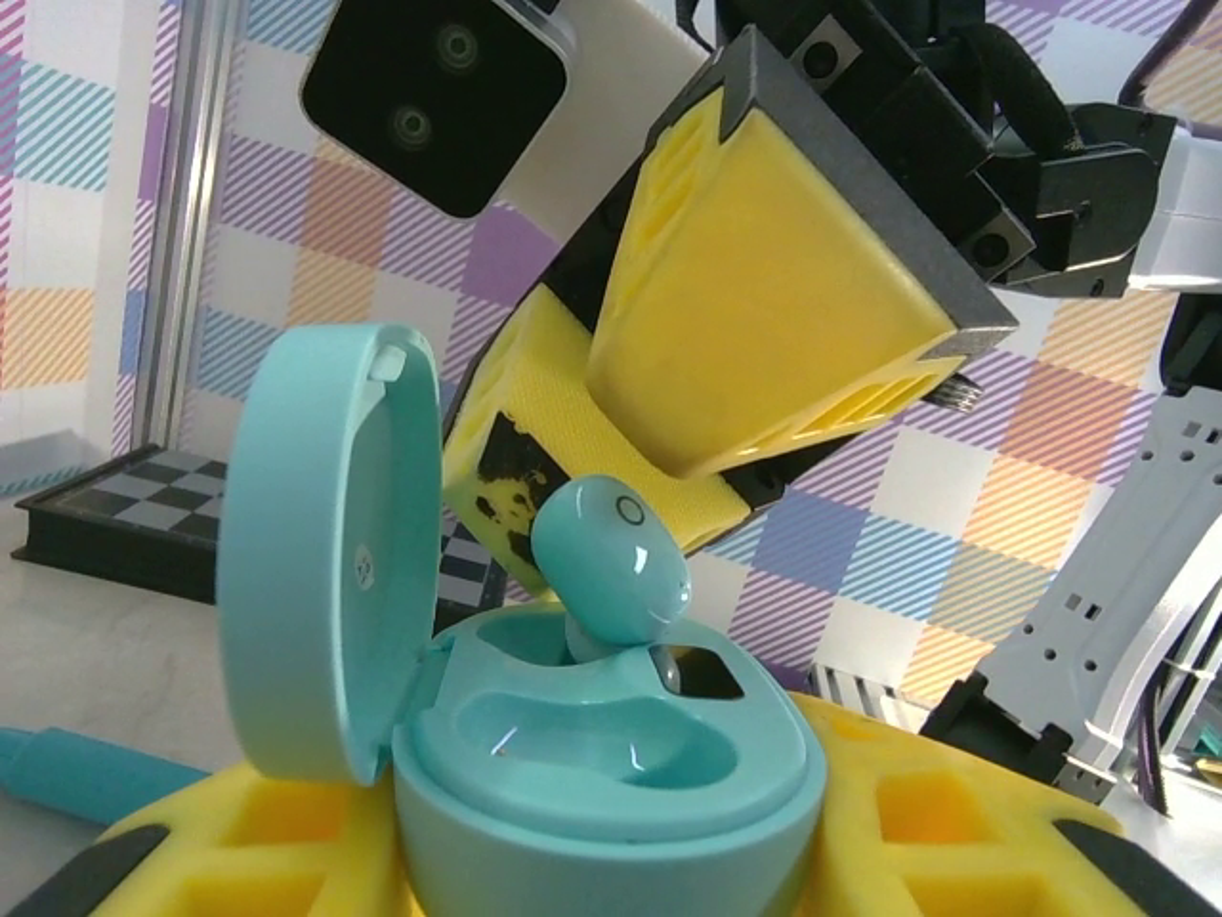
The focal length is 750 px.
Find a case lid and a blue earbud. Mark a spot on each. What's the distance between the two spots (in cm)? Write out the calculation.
Case lid: pixel (316, 554), depth ~ 5.2 cm
Blue earbud: pixel (608, 554), depth ~ 8.2 cm
Difference across the image ~ 2.1 cm
Depth difference = 8.2 - 5.2 = 3.0 cm
Total distance = sqrt(difference across the image**2 + depth difference**2) = sqrt(2.1**2 + 3.0**2) = 3.7 cm
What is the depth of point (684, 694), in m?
0.07
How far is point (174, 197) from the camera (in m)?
0.73
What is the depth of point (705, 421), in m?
0.08
